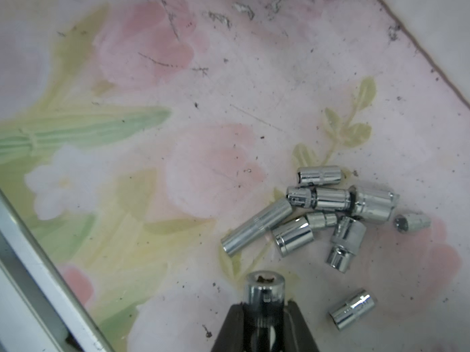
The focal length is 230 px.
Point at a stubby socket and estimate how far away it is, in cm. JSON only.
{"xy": [348, 235], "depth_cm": 13.5}
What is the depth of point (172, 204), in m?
0.14
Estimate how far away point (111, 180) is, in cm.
14.2
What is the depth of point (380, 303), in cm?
14.4
